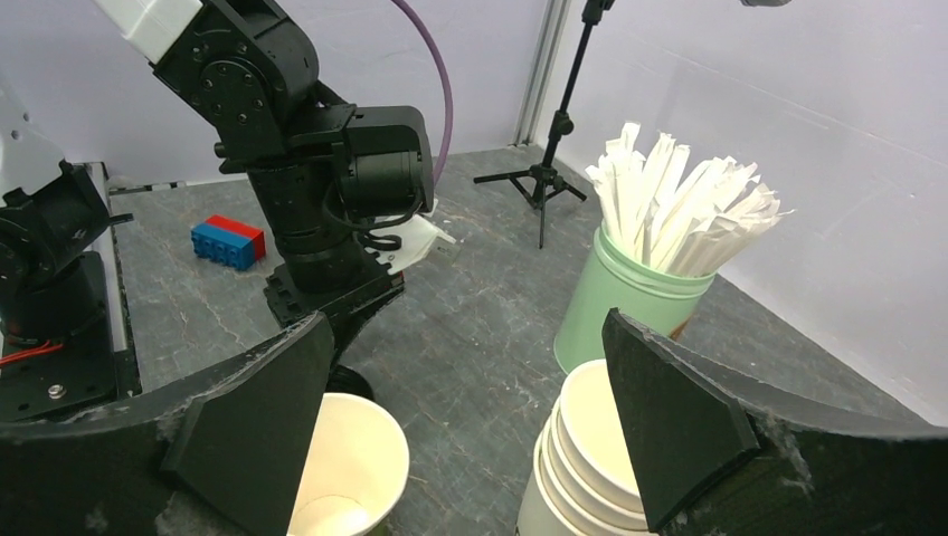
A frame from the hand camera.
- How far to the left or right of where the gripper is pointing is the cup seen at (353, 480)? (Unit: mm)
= 81 left
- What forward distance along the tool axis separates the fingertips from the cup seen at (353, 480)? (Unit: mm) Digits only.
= 16
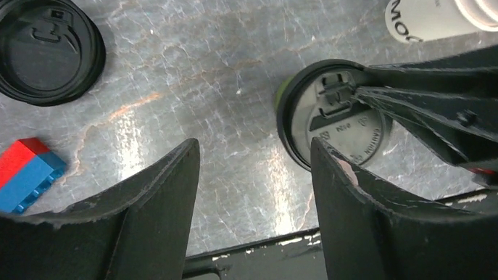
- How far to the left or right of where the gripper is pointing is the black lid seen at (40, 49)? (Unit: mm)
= 180 left
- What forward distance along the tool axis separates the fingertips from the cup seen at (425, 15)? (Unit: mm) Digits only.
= 193
